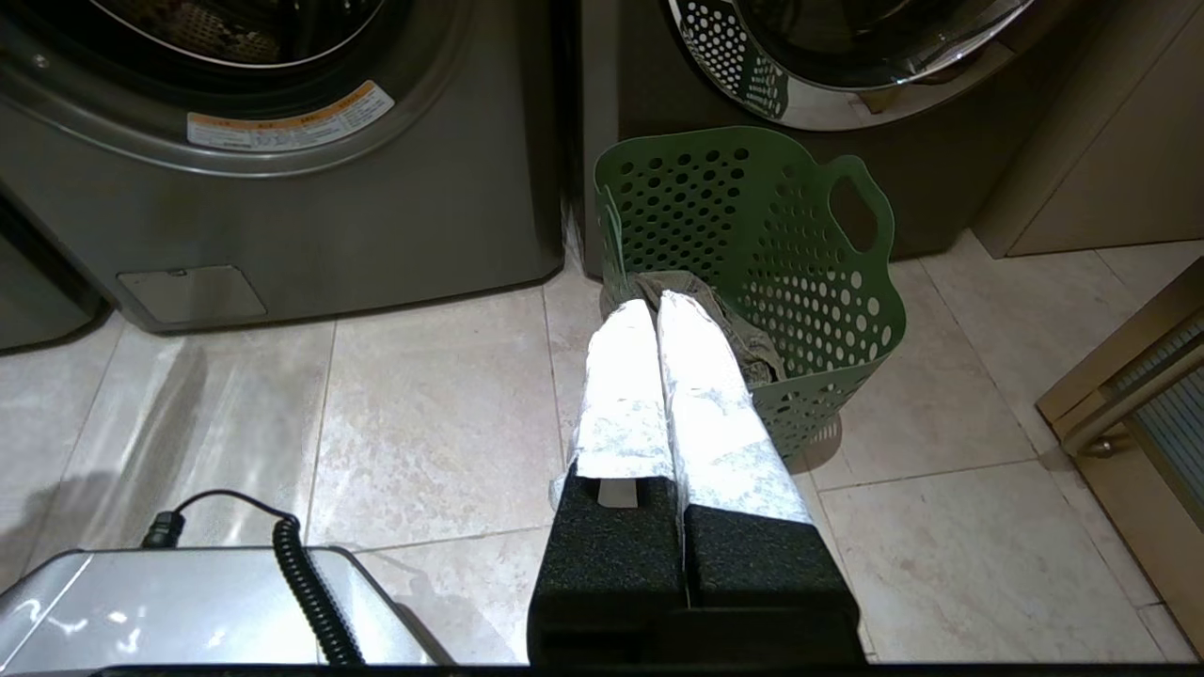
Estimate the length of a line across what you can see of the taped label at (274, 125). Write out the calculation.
Real span ≈ 25.2 cm
Endpoints: (189, 141), (393, 104)
Span in pixels = √((393 − 189)² + (141 − 104)²) = 207 px
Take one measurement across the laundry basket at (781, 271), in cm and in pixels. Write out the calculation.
Real span ≈ 40.4 cm
Endpoints: (639, 138), (880, 363)
Span in pixels = √((880 − 639)² + (363 − 138)²) = 330 px
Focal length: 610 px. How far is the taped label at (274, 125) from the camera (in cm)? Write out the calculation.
Distance = focal length × real span ÷ span in pixels = 610 × 25.2 ÷ 207 = 74.3 cm
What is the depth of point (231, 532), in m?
0.796
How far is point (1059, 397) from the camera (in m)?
0.882
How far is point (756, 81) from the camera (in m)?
0.739
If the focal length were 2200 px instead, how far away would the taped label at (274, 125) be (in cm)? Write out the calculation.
Distance = focal length × real span ÷ span in pixels = 2200 × 25.2 ÷ 207 = 267.8 cm
